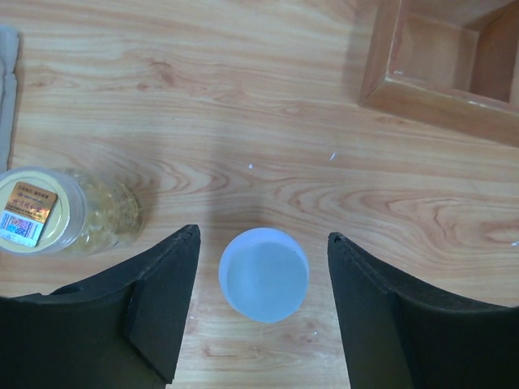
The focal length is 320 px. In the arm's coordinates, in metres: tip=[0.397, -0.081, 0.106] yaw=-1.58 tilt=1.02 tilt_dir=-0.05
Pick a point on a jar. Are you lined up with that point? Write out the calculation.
Jar: pixel (57, 217)
Where the gripper would land if lowered straight down: (262, 236)
Offset right in the picture ≈ -0.093 m
Offset up in the picture ≈ 0.005 m
Picture right, in the arm's axes = (cos(yaw), sin(yaw)) = (cos(-1.58), sin(-1.58)) = (-0.009, -1.000)
Picture up, in the arm's axes = (-sin(yaw), cos(yaw)) = (1.000, -0.009)
Move = offset right * picture right + offset up * picture up = -0.093 * (-0.009, -1.000) + 0.005 * (1.000, -0.009) = (0.006, 0.093) m
Target = tip + move = (0.397, -0.081) + (0.006, 0.093) = (0.403, 0.012) m
Length of the move = sqrt(0.006^2 + 0.093^2) = 0.093 m
Lined up (within 0.02 m)? 0.093 >= 0.02, so no
